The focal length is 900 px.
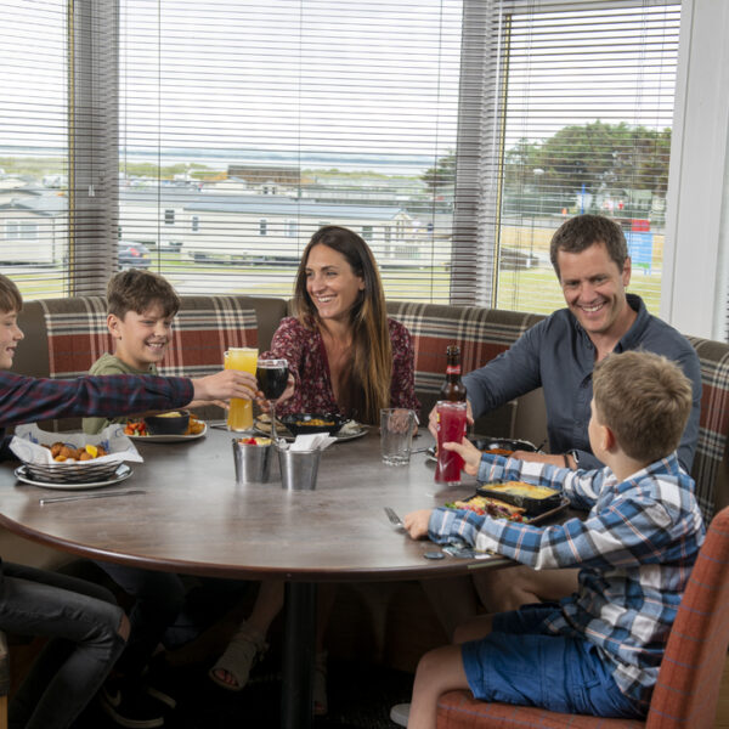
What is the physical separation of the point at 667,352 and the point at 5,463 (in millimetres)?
1695

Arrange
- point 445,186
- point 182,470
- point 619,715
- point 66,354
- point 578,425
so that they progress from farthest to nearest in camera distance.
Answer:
point 445,186, point 66,354, point 578,425, point 182,470, point 619,715

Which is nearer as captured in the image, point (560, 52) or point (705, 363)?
point (705, 363)

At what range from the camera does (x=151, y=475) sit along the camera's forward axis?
6.56 ft

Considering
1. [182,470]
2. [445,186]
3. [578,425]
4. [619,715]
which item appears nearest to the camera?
[619,715]

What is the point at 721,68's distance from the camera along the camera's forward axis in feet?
10.7

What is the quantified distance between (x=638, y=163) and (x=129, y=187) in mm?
2074

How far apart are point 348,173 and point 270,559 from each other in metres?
2.62

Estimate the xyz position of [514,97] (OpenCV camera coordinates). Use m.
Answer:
(0.62, -1.10, 3.73)

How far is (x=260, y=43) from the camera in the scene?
12.3ft

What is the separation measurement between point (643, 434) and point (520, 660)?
48 cm

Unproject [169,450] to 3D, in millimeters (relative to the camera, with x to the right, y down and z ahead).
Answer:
(-482, 212, 2236)

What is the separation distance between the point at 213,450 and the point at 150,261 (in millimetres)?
1836

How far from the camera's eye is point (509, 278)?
12.6ft

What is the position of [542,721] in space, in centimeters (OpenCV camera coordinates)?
(32, 64, 162)

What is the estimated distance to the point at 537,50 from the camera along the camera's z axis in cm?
368

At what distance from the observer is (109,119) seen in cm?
375

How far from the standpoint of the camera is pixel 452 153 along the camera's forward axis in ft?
12.6

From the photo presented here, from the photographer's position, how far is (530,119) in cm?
371

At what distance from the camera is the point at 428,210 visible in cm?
390

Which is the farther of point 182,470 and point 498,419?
point 498,419

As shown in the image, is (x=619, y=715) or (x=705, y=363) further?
(x=705, y=363)

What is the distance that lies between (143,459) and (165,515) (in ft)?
1.46
